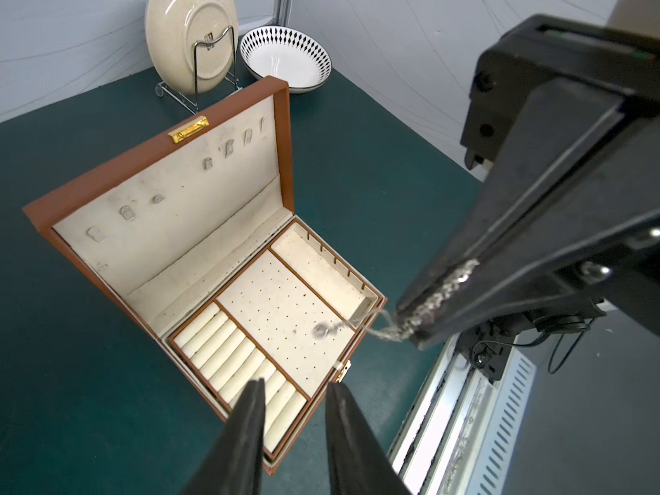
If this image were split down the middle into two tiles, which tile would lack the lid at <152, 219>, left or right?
Right.
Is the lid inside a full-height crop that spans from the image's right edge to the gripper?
No.
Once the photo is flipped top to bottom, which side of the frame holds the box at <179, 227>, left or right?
Left.
